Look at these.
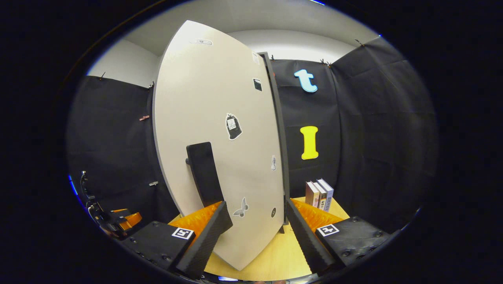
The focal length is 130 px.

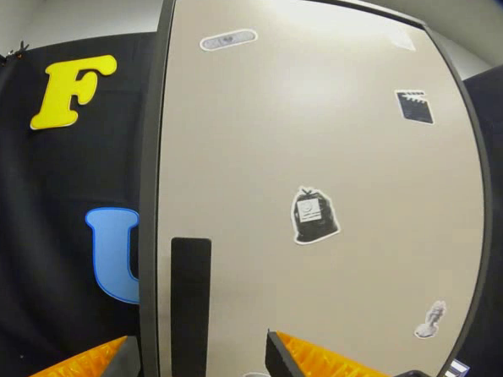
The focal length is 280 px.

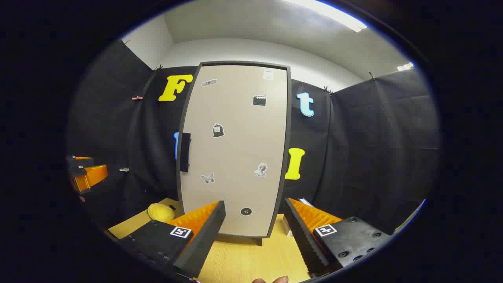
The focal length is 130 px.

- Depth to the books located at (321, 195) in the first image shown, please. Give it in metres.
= 0.473
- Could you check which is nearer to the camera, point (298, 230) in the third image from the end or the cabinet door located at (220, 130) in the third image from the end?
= point (298, 230) in the third image from the end
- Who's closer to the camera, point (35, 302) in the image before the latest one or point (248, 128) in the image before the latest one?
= point (248, 128) in the image before the latest one
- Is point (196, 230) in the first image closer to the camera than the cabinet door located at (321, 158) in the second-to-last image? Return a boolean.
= true
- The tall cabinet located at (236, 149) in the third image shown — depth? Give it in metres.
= 0.380
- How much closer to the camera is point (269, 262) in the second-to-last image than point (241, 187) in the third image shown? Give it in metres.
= 0.193
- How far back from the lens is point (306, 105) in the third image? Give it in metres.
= 1.003
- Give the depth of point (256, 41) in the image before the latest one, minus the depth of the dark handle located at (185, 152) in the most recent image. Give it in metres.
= -0.127
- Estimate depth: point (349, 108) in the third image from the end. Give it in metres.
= 0.738
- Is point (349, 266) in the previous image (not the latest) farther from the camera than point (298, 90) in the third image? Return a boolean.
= false
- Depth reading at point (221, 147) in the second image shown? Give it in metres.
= 0.195
